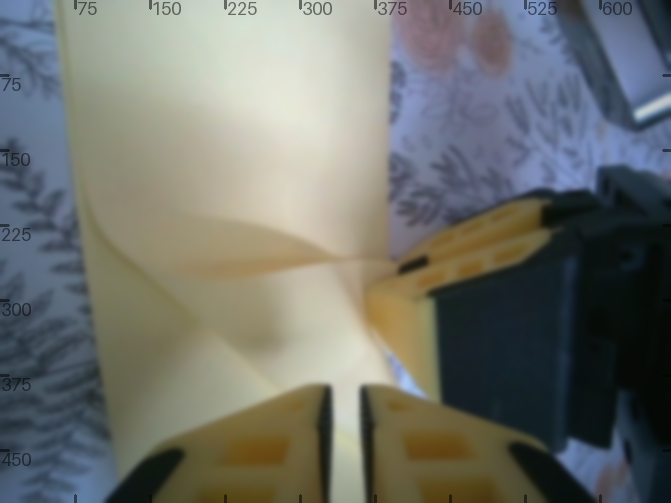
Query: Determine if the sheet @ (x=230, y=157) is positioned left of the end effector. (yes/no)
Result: Yes
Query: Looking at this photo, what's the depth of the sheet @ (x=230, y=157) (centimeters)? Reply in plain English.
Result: 11 cm, roughly.
